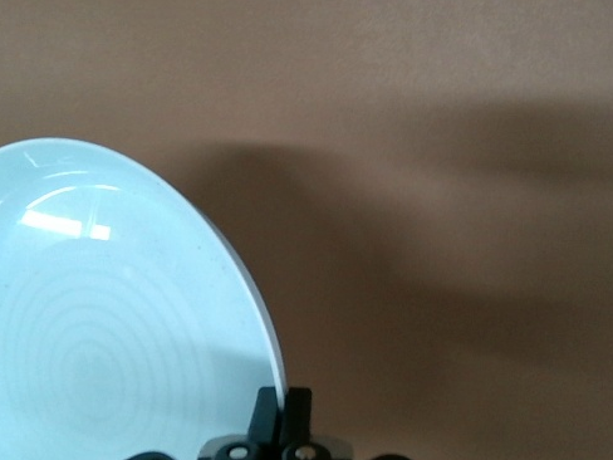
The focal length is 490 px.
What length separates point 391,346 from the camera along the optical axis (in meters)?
0.271

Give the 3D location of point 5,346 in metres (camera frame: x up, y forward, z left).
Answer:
(-0.050, 0.209, 0.129)

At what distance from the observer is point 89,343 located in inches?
7.70

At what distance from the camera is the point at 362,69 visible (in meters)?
0.238

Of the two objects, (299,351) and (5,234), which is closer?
(5,234)

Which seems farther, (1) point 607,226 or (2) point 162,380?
(1) point 607,226

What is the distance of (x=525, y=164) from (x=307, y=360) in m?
0.166

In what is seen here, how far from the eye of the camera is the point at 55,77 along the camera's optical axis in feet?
1.026

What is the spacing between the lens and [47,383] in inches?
8.08

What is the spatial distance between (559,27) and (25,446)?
0.291 metres

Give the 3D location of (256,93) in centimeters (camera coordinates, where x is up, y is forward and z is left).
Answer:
(7.3, 26.2, 2.6)

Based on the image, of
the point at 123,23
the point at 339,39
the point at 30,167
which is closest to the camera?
the point at 30,167

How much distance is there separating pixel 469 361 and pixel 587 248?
8.3cm

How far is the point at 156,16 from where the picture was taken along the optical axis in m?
0.274

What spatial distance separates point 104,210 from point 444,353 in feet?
0.605

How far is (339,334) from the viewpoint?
11.10 inches

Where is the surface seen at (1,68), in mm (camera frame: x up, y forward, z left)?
(107, 328, 202)

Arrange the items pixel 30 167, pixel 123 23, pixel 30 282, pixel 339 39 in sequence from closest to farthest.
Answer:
pixel 30 167 < pixel 30 282 < pixel 339 39 < pixel 123 23

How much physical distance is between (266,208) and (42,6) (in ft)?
0.617

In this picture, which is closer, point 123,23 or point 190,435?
point 190,435

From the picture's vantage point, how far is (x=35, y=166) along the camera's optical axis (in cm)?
17.9

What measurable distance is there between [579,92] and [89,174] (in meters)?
0.202

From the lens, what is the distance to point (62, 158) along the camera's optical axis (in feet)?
0.570
